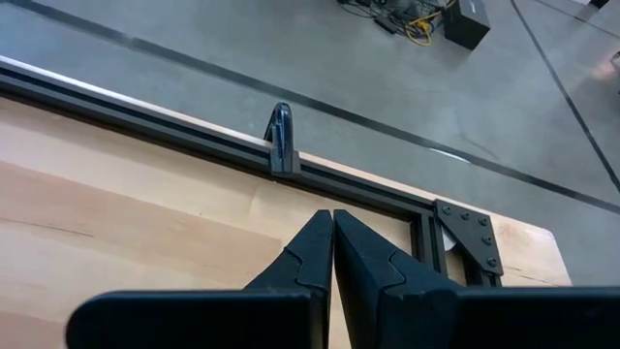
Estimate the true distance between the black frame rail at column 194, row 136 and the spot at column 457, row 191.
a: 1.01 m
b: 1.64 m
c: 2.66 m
b
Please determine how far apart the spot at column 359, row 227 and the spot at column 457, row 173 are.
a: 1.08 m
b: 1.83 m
b
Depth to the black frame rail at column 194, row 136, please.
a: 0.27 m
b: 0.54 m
a
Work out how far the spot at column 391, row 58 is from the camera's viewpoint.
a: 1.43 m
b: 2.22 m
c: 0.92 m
b
